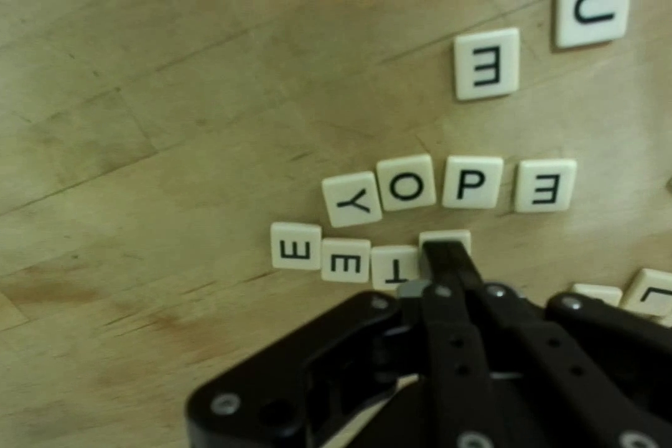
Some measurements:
Query: How broad is the white tile @ (486,50), in cm? Say it as you would aloud.
Result: Two centimetres
Query: How far away from the viewer does the white tile @ (486,50) sit, in cm? Say it as you would aloud.
Result: Thirteen centimetres
